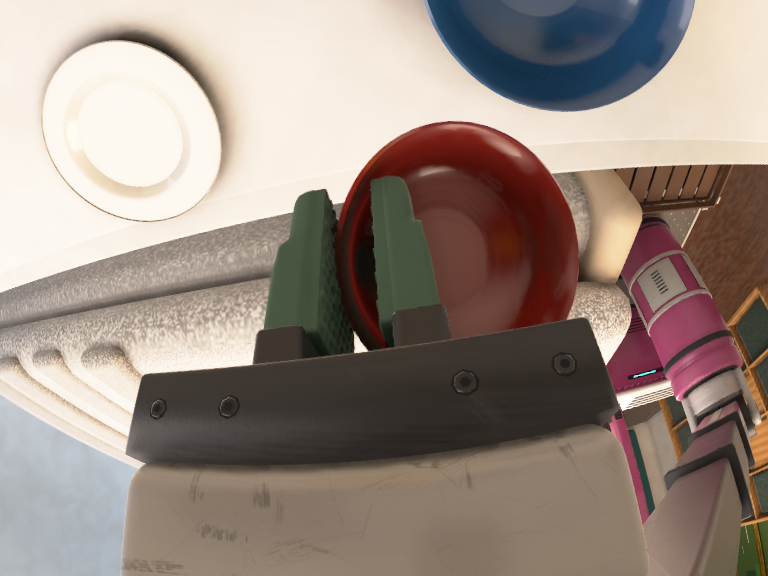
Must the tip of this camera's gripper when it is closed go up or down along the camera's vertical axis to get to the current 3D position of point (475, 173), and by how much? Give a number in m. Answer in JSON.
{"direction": "up", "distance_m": 0.024}

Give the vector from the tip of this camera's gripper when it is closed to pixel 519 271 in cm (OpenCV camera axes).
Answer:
(6.4, 1.4, 2.3)

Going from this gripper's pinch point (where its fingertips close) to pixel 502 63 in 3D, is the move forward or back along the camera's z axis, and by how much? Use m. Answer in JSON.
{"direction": "forward", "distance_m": 0.053}

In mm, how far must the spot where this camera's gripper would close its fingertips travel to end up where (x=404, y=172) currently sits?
26

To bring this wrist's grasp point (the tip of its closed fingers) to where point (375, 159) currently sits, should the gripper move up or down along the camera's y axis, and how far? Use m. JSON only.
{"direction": "up", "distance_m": 0.018}

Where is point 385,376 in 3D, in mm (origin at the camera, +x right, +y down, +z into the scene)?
(0, 15, 66)

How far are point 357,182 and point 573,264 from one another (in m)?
0.09

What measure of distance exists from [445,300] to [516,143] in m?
0.07

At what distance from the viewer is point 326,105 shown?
227mm

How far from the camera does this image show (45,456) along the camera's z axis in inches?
108.55

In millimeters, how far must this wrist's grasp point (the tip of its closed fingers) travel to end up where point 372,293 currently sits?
24

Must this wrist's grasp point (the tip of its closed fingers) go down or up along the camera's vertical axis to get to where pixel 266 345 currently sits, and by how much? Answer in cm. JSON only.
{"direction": "down", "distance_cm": 3.3}

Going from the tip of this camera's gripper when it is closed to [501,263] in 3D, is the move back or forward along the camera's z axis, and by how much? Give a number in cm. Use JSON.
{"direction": "forward", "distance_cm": 2.4}

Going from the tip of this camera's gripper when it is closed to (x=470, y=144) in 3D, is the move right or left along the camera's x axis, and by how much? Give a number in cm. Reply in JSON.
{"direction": "right", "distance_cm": 3.9}

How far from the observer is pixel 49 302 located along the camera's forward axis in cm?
73.4

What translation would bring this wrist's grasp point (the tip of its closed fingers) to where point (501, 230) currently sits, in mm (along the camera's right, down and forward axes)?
(56, -3, 23)

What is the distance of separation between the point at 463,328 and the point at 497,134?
0.07m

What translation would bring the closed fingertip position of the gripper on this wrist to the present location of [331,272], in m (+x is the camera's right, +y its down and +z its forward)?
(-0.006, 0.016, -0.026)

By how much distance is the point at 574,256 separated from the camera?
134 millimetres

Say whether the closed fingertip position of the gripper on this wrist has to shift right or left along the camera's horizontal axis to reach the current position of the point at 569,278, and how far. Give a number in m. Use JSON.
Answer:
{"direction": "right", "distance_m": 0.078}
